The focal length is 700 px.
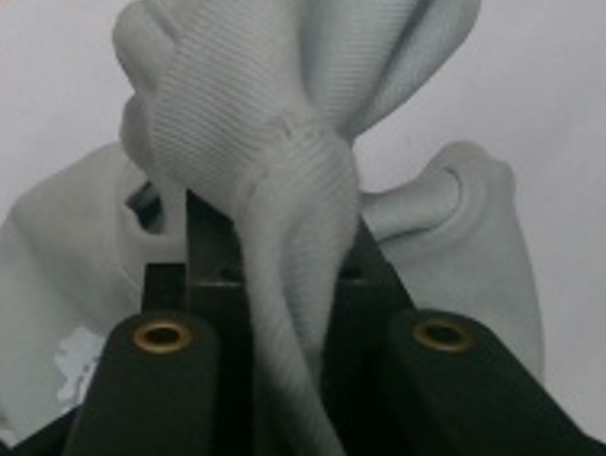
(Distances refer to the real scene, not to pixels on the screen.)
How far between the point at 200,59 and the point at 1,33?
1.081 ft

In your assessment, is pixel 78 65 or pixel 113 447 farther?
pixel 78 65

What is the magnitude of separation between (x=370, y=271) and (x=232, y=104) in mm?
26

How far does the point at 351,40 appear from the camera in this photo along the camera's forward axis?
3.59 inches

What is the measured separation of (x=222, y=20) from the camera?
0.280 feet

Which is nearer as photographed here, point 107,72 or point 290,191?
point 290,191

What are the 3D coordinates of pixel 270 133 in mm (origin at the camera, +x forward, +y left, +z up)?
(83, 4, 11)

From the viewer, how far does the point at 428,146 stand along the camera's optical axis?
0.379 m

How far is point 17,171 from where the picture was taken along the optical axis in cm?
34.1

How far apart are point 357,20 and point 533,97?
330 mm

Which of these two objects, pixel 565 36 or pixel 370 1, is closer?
pixel 370 1

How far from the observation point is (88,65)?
36.5 centimetres

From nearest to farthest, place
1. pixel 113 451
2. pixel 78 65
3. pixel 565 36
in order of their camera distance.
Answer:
pixel 113 451 < pixel 78 65 < pixel 565 36

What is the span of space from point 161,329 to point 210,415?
1.6 centimetres

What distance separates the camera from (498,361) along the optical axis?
73 mm

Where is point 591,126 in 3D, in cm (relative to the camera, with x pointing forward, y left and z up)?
(39.6, -15.0, 5.5)

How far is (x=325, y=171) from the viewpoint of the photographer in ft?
0.268

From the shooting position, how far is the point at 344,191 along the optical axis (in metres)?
0.083

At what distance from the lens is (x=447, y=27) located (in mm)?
99

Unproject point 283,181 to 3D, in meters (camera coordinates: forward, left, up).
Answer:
(0.081, 0.002, 0.005)

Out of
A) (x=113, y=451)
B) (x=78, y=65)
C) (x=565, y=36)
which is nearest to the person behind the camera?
(x=113, y=451)
